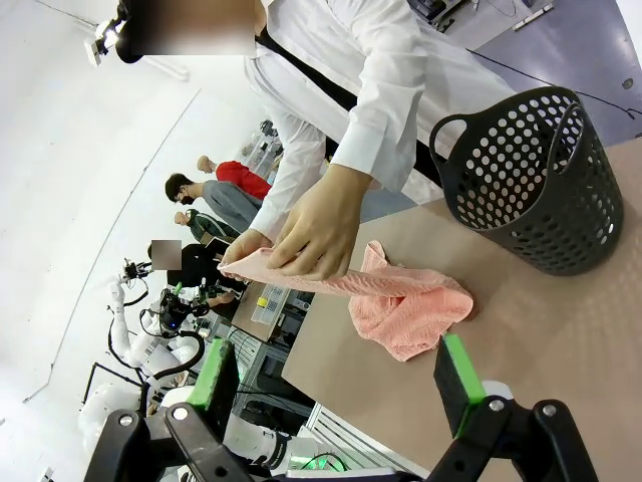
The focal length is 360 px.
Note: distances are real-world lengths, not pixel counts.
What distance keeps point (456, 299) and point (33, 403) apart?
185.23 inches

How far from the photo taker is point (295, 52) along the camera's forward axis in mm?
666

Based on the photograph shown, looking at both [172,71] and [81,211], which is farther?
[172,71]

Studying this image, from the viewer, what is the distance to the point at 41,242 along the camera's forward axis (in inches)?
127.00

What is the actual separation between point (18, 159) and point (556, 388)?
4841 millimetres

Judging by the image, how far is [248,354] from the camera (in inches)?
86.14

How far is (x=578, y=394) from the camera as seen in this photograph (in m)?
0.368

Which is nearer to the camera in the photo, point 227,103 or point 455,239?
point 455,239

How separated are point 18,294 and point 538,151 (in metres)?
4.634

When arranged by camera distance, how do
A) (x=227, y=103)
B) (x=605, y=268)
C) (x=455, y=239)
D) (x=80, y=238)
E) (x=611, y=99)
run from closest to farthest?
(x=605, y=268) → (x=455, y=239) → (x=611, y=99) → (x=80, y=238) → (x=227, y=103)

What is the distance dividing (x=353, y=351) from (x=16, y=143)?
14.754 ft

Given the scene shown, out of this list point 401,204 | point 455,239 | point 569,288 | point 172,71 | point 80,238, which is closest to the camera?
point 569,288

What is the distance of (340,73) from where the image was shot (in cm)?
66.5

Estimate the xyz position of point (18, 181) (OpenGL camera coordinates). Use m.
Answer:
(-3.501, 0.769, -3.072)

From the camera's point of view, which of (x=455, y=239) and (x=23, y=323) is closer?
(x=455, y=239)

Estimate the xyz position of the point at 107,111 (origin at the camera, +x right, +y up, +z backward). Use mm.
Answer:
(-2575, 1630, -3611)

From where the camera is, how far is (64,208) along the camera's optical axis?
336.6 centimetres

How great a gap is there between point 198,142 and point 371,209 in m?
2.309

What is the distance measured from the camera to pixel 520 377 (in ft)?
1.535

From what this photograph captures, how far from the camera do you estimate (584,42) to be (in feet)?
5.556

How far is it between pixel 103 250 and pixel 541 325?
4.172 metres

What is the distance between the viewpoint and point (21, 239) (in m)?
3.100

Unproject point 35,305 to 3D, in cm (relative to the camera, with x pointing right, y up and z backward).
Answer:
(-325.2, -65.3, -316.2)
